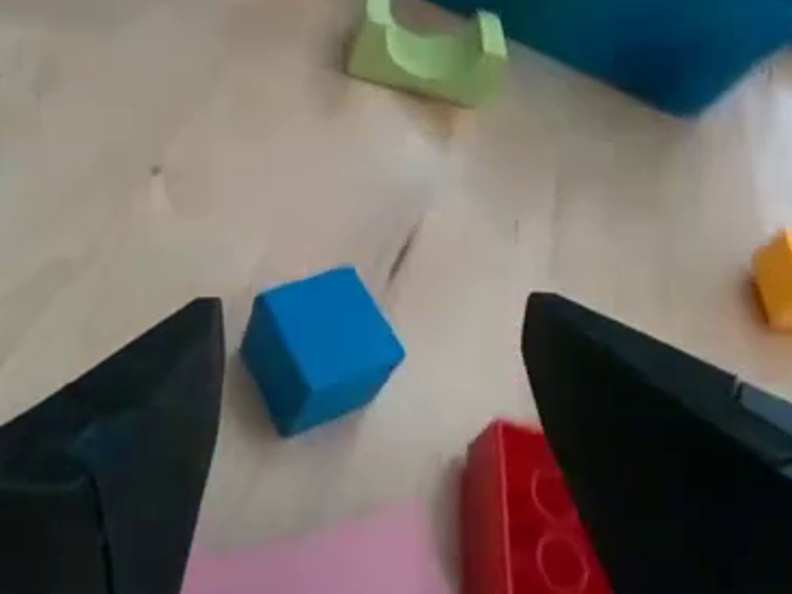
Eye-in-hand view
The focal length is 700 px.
Width of the small blue cube please. Measure in m.

0.040 m

What is the distance between the camera and the small blue cube? Measure in m.

0.174 m

Could you estimate how far the red brick is from the camera? Measure in m.

0.169 m

